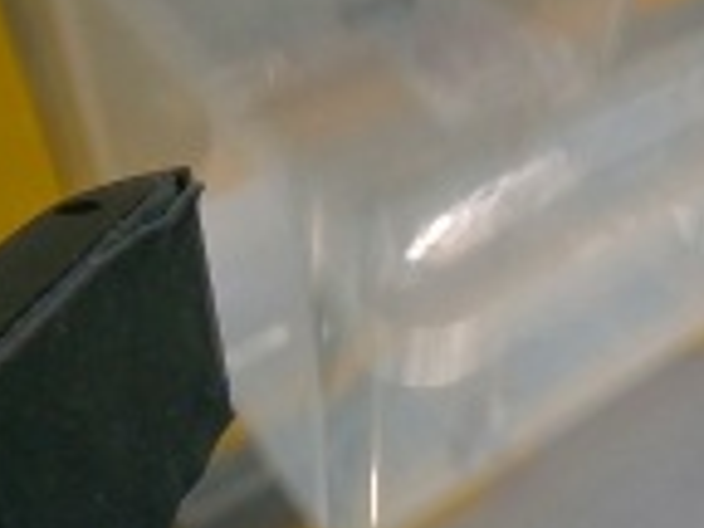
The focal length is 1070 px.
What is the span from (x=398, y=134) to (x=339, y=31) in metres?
0.033

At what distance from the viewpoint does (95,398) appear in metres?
0.085

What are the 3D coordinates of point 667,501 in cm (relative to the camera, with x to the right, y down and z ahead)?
(12.4, 9.4, 40.3)

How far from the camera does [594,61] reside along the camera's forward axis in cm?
22.3

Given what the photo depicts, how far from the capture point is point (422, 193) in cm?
10.2

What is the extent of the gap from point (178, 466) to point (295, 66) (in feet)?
0.340

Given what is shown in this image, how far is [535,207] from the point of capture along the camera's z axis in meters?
0.113

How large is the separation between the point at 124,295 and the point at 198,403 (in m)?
0.016

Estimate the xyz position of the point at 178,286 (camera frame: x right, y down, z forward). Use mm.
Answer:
(-14, 2, 97)

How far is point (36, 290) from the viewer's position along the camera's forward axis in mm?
82

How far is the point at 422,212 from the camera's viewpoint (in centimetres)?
10.3

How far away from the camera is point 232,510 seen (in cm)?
33.4

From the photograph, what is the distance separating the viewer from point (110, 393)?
8.7cm

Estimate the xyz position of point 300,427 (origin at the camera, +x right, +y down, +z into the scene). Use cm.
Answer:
(-0.6, 2.2, 14.7)

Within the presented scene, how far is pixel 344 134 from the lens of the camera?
207 mm
